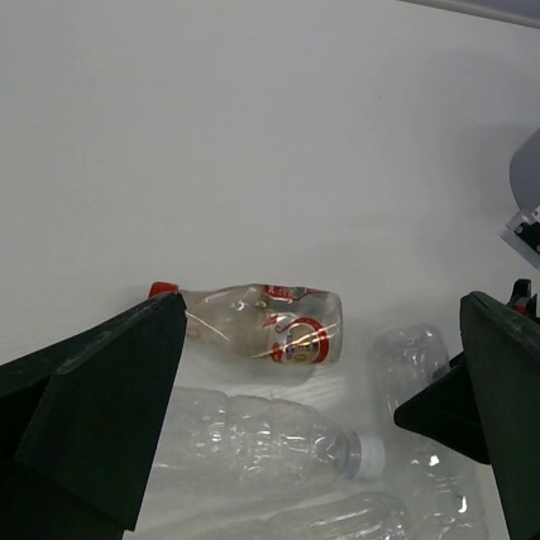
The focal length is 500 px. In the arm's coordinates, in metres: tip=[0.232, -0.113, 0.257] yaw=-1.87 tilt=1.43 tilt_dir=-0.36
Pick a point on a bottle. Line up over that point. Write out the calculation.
Bottle: at (278, 324)
Where the gripper would land: (194, 430)
Offset right in the picture ~ 0.045 m
Offset up in the picture ~ 0.071 m
Picture right, in the arm's axes = (cos(yaw), sin(yaw)) = (cos(-1.87), sin(-1.87)) = (-0.295, -0.956)
Picture up, in the arm's axes = (-sin(yaw), cos(yaw)) = (0.956, -0.295)
Move = offset right * picture right + offset up * picture up = 0.045 * (-0.295, -0.956) + 0.071 * (0.956, -0.295) = (0.055, -0.064) m
New position = tip + move = (0.232, -0.113) + (0.055, -0.064) = (0.287, -0.177) m
Distance to move = sqrt(0.055**2 + (-0.064)**2) = 0.084 m
Lined up already (within 0.02 m)? 0.084 >= 0.02, so no
